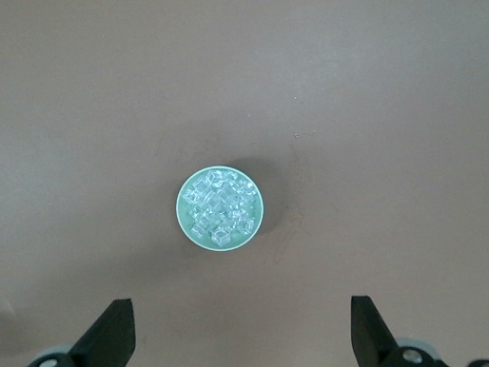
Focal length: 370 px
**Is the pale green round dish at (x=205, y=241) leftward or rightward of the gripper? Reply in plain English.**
Left for the pale green round dish.

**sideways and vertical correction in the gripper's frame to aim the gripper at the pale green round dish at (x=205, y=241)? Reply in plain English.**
Go 8.4 centimetres left and 10.2 centimetres down.

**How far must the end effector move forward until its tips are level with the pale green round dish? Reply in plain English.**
Something like 40.8 centimetres.

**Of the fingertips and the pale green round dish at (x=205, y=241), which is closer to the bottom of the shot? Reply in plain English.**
The fingertips are closer to the bottom edge than the pale green round dish at (x=205, y=241).

